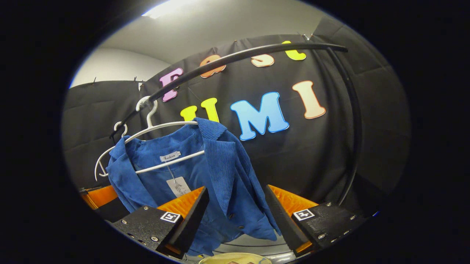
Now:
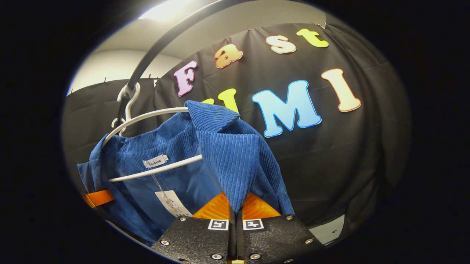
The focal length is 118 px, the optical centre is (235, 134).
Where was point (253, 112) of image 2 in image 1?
[231, 119]
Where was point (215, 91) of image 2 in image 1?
[198, 99]
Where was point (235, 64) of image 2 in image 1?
[218, 75]
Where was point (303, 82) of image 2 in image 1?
[275, 93]
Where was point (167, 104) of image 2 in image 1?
hidden
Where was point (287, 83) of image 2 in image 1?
[261, 94]
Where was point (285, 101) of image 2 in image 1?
[258, 110]
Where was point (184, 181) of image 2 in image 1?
[189, 171]
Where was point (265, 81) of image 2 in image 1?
[243, 92]
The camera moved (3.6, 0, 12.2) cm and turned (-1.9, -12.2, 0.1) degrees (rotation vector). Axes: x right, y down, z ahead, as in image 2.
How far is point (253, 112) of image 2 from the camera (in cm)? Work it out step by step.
In image 1: (231, 119)
Lens distortion: small
Without the rotation = (231, 119) rotated by (1.9, 12.2, -0.1) degrees = (256, 115)
Parallax in x = 256 - 253 = 3 px, too small to triangulate
Depth ~ 71.9 cm
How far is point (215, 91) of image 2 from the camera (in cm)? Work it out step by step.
In image 1: (198, 99)
Lens distortion: too large to triangulate
Depth ~ 80.0 cm
